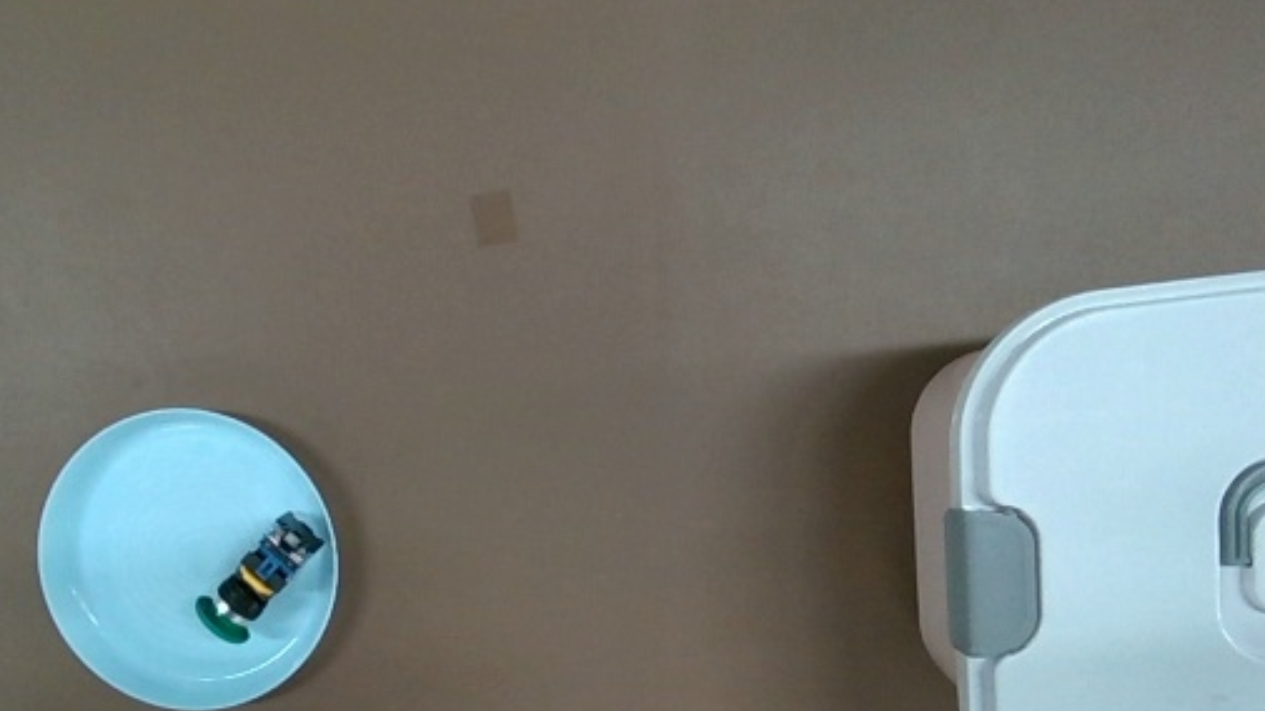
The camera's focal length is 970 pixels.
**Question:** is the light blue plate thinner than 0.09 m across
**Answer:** nope

